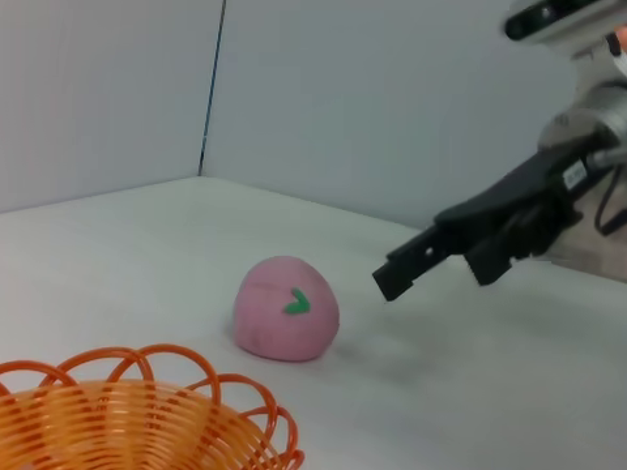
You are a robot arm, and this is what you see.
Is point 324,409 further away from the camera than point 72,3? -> no
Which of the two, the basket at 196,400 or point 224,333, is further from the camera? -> point 224,333
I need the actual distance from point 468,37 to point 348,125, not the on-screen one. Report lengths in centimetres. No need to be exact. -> 14 centimetres
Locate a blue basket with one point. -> no blue basket visible
